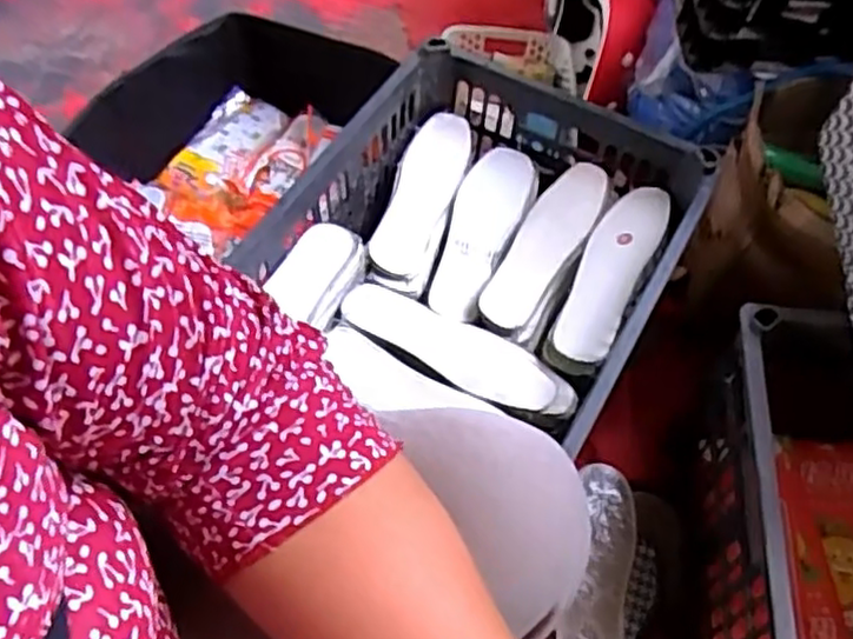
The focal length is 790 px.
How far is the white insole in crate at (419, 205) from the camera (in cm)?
83.8
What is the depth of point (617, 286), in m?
0.768
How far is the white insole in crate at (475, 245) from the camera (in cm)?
82.5
